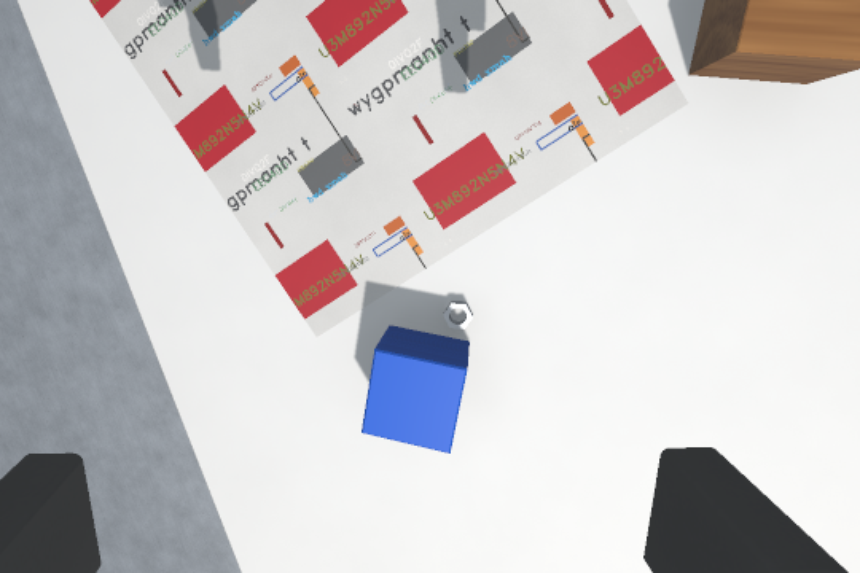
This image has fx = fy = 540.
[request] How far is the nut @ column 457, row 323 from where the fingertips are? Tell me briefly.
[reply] The nut @ column 457, row 323 is 18 cm away.
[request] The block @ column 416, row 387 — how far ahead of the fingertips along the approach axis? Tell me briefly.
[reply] Something like 14 cm.
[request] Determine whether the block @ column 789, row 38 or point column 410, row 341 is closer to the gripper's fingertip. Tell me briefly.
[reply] Point column 410, row 341 is closer.
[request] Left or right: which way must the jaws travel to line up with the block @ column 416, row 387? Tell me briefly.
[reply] right
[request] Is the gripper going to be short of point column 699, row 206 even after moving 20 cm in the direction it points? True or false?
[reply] false
